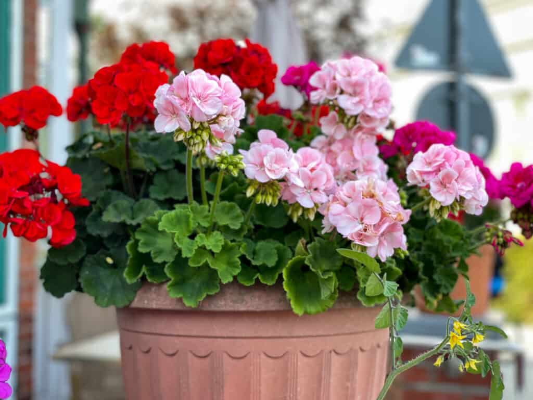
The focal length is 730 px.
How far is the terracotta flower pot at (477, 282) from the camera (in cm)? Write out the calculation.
Endpoints: (414, 291), (489, 291)
Physical span ≈ 27.3 cm
Apparent span = 489 − 414 = 75 px
Depth = focal length × physical span ÷ apparent span = 730 × 27.3 ÷ 75 = 265.7 cm
